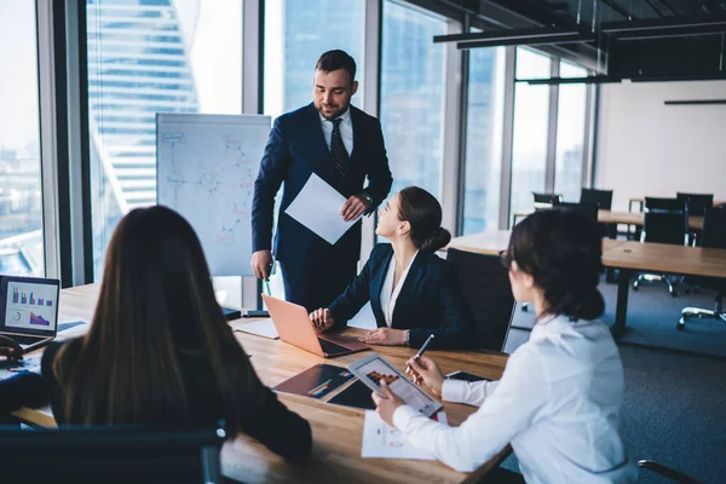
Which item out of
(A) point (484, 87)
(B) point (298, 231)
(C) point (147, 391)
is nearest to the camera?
(C) point (147, 391)

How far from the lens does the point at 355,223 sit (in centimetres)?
273

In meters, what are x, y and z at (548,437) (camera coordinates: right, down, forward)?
(0.39, 0.41, 1.33)

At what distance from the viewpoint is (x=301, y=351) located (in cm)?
203

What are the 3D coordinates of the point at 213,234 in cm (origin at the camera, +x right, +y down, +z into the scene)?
(-84, -4, 357)

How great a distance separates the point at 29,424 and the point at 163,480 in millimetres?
942

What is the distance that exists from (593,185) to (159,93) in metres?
9.66

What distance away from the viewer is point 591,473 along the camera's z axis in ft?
4.36

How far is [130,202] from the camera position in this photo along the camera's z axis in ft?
12.3

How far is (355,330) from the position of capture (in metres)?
2.30

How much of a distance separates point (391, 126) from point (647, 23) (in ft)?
7.73

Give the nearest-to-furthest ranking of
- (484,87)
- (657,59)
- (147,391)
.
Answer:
(147,391) < (484,87) < (657,59)

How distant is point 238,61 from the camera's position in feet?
14.4

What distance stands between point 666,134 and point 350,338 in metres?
10.6

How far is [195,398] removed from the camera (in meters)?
1.13

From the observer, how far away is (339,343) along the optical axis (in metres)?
2.13

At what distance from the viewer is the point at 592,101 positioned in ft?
38.3

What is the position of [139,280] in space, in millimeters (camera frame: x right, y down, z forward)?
(-379, 65, 1075)

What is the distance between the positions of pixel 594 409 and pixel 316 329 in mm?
1136

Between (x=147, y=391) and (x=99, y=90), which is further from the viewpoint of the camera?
(x=99, y=90)

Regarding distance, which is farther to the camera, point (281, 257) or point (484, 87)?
point (484, 87)

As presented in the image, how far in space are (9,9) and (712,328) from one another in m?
5.74
